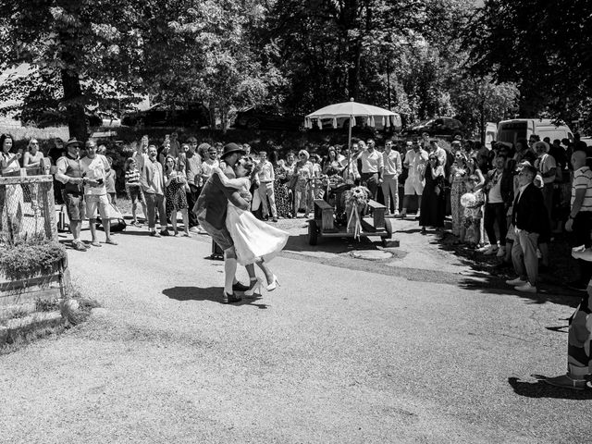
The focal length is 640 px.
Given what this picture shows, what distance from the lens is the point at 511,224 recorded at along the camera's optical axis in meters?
10.7

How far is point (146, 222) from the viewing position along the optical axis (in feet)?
52.7

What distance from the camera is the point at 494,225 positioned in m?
12.1

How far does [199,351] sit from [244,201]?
8.02 ft

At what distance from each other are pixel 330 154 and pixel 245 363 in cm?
1204

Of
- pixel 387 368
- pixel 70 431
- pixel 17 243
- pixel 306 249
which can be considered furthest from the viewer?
pixel 306 249

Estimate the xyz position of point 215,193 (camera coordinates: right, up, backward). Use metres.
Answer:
(-1.06, 0.37, -8.49)

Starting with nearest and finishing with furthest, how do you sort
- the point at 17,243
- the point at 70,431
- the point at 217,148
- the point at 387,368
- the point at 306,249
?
1. the point at 70,431
2. the point at 387,368
3. the point at 17,243
4. the point at 306,249
5. the point at 217,148

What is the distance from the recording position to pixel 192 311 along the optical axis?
8008 mm

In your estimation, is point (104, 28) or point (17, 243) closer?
point (17, 243)

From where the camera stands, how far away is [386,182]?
1748cm

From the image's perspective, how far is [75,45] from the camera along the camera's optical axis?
19.5m

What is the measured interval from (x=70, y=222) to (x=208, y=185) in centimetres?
460

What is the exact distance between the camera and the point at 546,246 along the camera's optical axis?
35.6 feet

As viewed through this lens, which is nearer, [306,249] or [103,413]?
[103,413]

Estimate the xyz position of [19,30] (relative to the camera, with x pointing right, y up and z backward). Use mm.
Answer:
(-8315, 5752, -19391)

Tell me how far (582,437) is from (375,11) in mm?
29105

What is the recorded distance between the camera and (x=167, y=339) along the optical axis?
6.99 m

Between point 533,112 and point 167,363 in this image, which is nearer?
point 167,363

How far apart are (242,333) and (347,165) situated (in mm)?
10091

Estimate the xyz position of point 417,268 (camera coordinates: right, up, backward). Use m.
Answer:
(2.16, -0.83, -11.45)

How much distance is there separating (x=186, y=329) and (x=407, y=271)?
16.5 ft

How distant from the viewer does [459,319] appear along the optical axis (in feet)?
26.3
